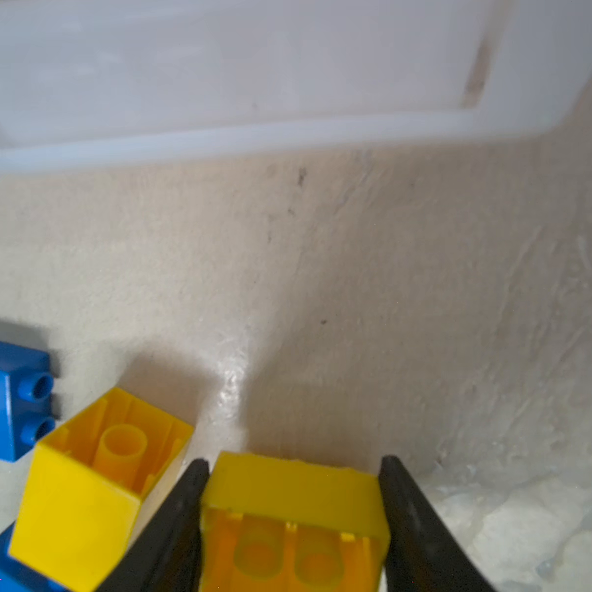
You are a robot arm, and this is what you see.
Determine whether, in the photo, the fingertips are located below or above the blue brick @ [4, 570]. Above.
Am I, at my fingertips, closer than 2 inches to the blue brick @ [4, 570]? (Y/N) N.
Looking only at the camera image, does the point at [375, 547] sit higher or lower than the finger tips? Lower.
